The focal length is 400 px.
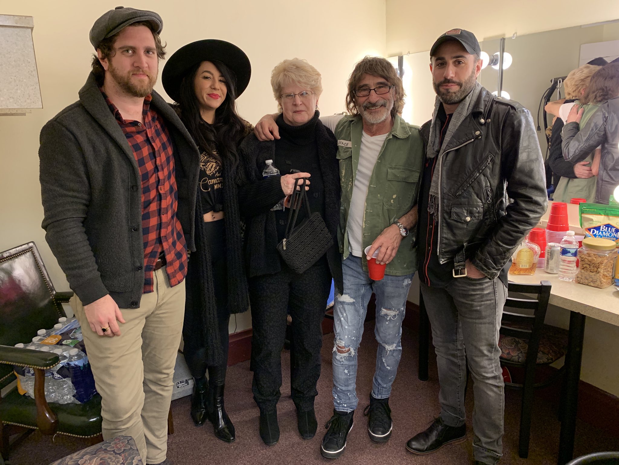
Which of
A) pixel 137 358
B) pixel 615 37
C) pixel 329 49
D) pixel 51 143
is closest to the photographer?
pixel 51 143

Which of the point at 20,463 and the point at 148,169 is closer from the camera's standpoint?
the point at 148,169

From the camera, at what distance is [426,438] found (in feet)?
5.90

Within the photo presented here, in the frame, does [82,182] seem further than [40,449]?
No

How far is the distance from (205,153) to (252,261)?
0.48 meters

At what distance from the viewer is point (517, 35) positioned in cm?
219

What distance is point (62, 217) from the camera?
45.9 inches

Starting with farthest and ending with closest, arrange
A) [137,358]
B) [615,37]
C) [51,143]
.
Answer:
1. [615,37]
2. [137,358]
3. [51,143]

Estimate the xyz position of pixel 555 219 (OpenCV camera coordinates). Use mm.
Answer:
(1167, -64, 1919)

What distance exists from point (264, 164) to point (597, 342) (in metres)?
1.78

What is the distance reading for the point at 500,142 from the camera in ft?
4.40

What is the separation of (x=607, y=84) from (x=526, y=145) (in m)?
0.84

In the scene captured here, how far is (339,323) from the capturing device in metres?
1.79

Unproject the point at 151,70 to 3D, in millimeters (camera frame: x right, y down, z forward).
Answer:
(-507, -521, 1300)

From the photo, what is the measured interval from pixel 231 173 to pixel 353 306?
0.77 m

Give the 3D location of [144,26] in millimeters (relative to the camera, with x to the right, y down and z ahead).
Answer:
(-524, -651, 1281)

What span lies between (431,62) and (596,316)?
111 cm

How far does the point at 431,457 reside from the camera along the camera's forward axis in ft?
5.79

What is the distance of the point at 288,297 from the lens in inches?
69.7

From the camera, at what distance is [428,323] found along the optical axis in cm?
239

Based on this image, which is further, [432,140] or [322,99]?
[322,99]

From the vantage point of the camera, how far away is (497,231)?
1.37 m

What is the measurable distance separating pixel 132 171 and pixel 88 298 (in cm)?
41
